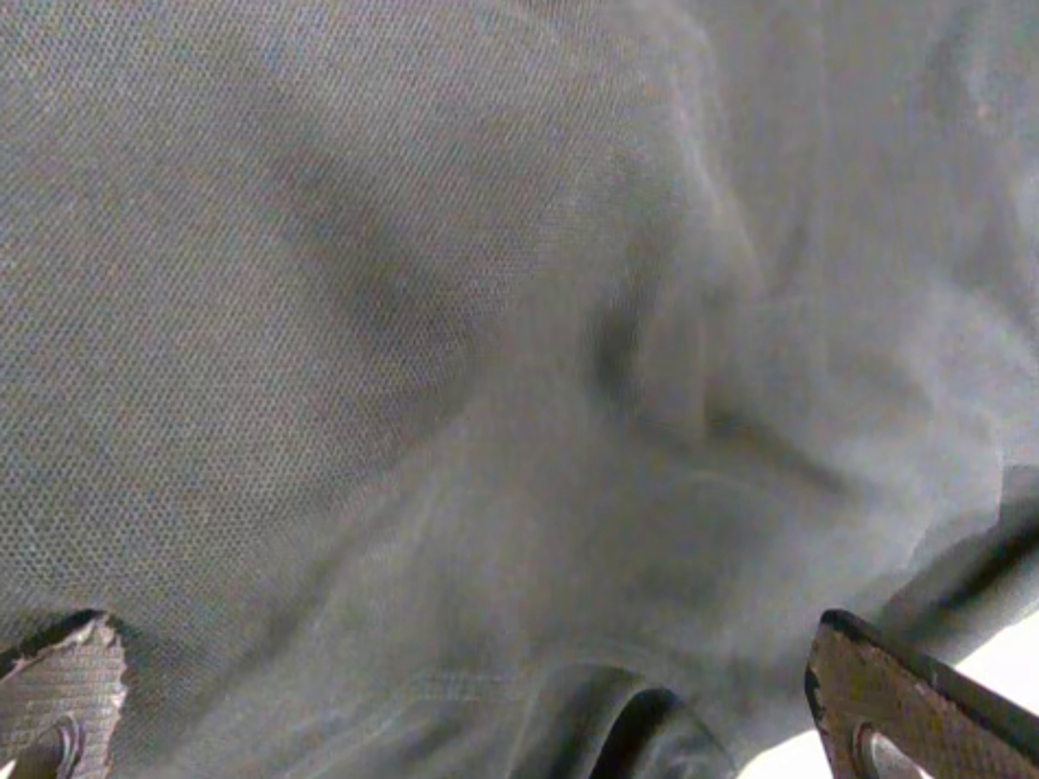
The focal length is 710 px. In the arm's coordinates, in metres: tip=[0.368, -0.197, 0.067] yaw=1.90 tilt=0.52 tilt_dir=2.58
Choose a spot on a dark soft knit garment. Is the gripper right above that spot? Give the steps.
Dark soft knit garment: pixel (510, 471)
Where the gripper would land: (329, 495)
Offset right in the image: about 0.044 m
Offset up in the image: about 0.004 m
Image right, in the arm's axes = (cos(yaw), sin(yaw)) = (cos(1.90), sin(1.90)) = (-0.323, 0.946)
Image up, in the arm's axes = (-sin(yaw), cos(yaw)) = (-0.946, -0.323)
Move = offset right * image right + offset up * image up = 0.044 * (-0.323, 0.946) + 0.004 * (-0.946, -0.323) = (-0.018, 0.040) m
New position = tip + move = (0.368, -0.197) + (-0.018, 0.040) = (0.350, -0.157) m
Distance to move = sqrt((-0.018)^2 + 0.040^2) = 0.044 m
Lined up (within 0.02 m)? 0.044 >= 0.02, so no
